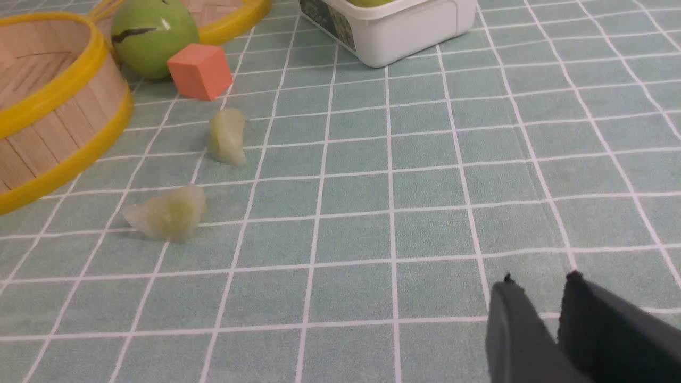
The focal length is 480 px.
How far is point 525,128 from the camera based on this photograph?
1.147ft

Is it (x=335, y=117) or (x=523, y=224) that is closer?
(x=523, y=224)

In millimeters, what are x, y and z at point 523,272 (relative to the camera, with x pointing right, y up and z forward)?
(93, -39, 261)

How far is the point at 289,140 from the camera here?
1.242 ft

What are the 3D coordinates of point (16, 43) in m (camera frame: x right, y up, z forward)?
(-0.330, 0.155, 0.476)

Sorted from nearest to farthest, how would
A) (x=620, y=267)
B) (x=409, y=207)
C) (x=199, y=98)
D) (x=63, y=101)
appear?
(x=620, y=267) → (x=409, y=207) → (x=63, y=101) → (x=199, y=98)

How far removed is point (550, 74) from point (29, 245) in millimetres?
410

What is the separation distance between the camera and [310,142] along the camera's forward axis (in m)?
0.37

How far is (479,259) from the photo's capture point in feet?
0.89

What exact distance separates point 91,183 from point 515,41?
1.246ft

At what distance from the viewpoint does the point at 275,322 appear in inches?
10.18

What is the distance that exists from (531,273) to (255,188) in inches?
7.45

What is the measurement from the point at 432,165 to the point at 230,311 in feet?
0.54

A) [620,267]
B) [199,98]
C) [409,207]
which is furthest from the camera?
[199,98]

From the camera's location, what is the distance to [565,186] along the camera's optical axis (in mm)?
303

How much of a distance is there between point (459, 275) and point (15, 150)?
0.31 m

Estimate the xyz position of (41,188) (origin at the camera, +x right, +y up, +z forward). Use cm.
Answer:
(-23.2, 0.9, 36.3)

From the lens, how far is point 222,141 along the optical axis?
360mm

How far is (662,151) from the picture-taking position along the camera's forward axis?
1.034 ft

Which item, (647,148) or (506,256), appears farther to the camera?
(647,148)

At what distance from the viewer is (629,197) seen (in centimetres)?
29.0

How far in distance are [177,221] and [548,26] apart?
0.38m

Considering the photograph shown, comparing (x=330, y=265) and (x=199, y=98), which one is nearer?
(x=330, y=265)
